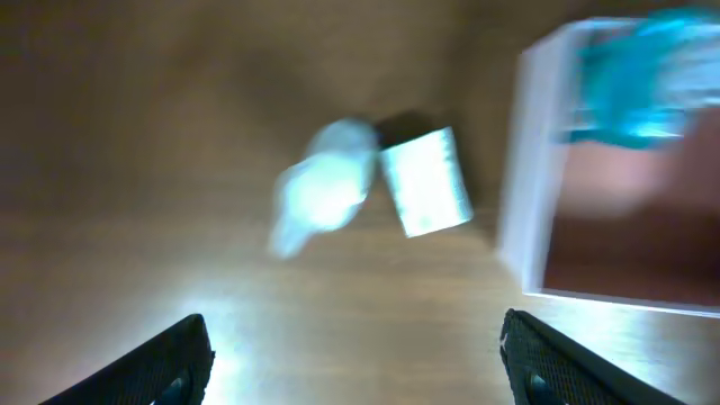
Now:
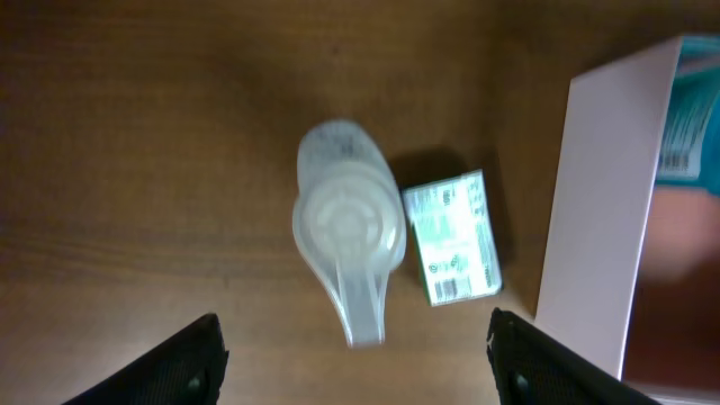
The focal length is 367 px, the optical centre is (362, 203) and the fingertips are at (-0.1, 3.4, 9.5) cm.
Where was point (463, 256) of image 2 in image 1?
[435, 198]
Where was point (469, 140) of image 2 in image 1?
[441, 103]
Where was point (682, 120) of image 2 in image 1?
[596, 86]
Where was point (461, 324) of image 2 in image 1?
[435, 252]
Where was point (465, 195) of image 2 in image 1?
[436, 147]
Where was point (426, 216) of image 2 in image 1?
[401, 169]
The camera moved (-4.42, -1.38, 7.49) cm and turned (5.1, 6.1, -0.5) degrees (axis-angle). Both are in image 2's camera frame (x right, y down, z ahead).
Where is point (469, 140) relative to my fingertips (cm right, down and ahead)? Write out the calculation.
In image 1: (441, 103)
Lens distortion: small
Corrected for the turn = (441, 103) rotated by (-5.1, -6.1, 0.5) degrees = (400, 139)
Disparity in x = 400 - 469 = -69 px
Pixels from centre = 400 - 362 = 38 px
Depth = (focal length × move right - pixels from centre × move ahead) / disparity = (367 × (-4.42) - 38 × 7.49) / (-69) = (-1622.14 - 284.62) / (-69) = -1906.76 / (-69) = 27.6 cm
Right of the camera = (x - centre x) × depth / focal length = (469 - 362) × 27.6 / 367 = 8.0 cm
Down from the camera = (y - centre y) × depth / focal length = (140 - 203) × 27.6 / 367 = -4.7 cm
Offset = (right, down, depth) - fingertips = (8.0, -4.7, 27.6) - (-0.1, 3.4, 9.5) = (8.1, -8.1, 18.1) cm
Is that point where the fingertips would close? no
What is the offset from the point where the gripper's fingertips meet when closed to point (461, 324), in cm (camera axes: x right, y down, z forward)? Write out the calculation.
In image 1: (435, 252)
Lens distortion: small
Corrected for the turn = (435, 252) rotated by (-5.1, -6.1, 0.5) degrees = (395, 285)
Disparity in x = 395 - 461 = -66 px
Pixels from centre = 395 - 362 = 33 px
Depth = (focal length × move right - pixels from centre × move ahead) / disparity = (367 × (-4.42) - 33 × 7.49) / (-66) = (-1622.14 - 247.17) / (-66) = -1869.31 / (-66) = 28.3 cm
Right of the camera = (x - centre x) × depth / focal length = (461 - 362) × 28.3 / 367 = 7.6 cm
Down from the camera = (y - centre y) × depth / focal length = (324 - 203) × 28.3 / 367 = 9.3 cm
Offset = (right, down, depth) - fingertips = (7.6, 9.3, 28.3) - (-0.1, 3.4, 9.5) = (7.7, 5.9, 18.8) cm
Is that point where the fingertips would close? no
